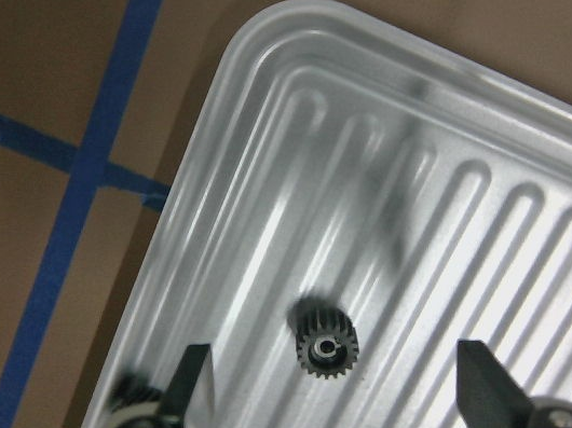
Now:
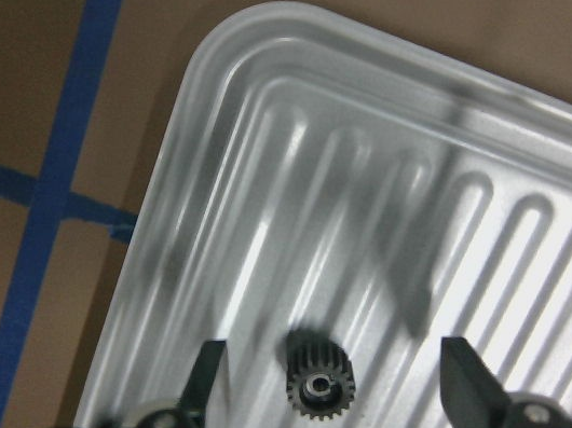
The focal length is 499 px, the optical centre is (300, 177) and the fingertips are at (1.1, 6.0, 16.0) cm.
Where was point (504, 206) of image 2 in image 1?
[500, 192]
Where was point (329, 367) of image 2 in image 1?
[336, 330]
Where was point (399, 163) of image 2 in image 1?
[408, 149]
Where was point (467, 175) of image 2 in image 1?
[469, 162]
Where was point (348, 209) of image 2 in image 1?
[359, 189]
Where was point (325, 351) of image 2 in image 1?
[332, 317]
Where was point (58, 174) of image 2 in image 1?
[98, 144]
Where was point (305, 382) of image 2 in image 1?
[314, 344]
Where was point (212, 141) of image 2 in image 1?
[239, 122]
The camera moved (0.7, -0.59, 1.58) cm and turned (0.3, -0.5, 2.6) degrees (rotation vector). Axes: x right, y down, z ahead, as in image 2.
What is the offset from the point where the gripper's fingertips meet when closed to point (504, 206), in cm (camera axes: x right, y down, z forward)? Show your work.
In image 1: (500, 192)
Lens distortion: small
Without the rotation = (500, 192) rotated by (-0.3, 0.5, -2.6) degrees = (506, 185)
Shift in y = 185 - 206 = -21 px
Pixels from centre = 185 - 177 = 8 px
Depth = (focal length * move down - pixels from centre * move ahead) / shift = (499 * (-0.59) - 8 * 1.58) / (-21) = (-294.41 - 12.64) / (-21) = -307.05 / (-21) = 14.6 cm
Right of the camera = (x - centre x) * depth / focal length = (504 - 300) * 14.6 / 499 = 6.0 cm
Down from the camera = (y - centre y) * depth / focal length = (206 - 177) * 14.6 / 499 = 0.8 cm
Offset = (right, down, depth) - fingertips = (6.0, 0.8, 14.6) - (1.1, 6.0, 16.0) = (4.9, -5.2, -1.4) cm
If I closed now, would that point be between the fingertips? no
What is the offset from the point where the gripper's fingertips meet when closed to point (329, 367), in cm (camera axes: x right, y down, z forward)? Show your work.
In image 1: (336, 330)
Lens distortion: small
Without the rotation = (336, 330) rotated by (-0.3, 0.5, -2.6) degrees = (347, 331)
Shift in y = 331 - 367 = -36 px
Pixels from centre = 331 - 177 = 154 px
Depth = (focal length * move down - pixels from centre * move ahead) / shift = (499 * (-0.59) - 154 * 1.58) / (-36) = (-294.41 - 243.32) / (-36) = -537.73 / (-36) = 14.9 cm
Right of the camera = (x - centre x) * depth / focal length = (329 - 300) * 14.9 / 499 = 0.9 cm
Down from the camera = (y - centre y) * depth / focal length = (367 - 177) * 14.9 / 499 = 5.7 cm
Offset = (right, down, depth) - fingertips = (0.9, 5.7, 14.9) - (1.1, 6.0, 16.0) = (-0.2, -0.3, -1.1) cm
If I closed now, would that point be between the fingertips? yes
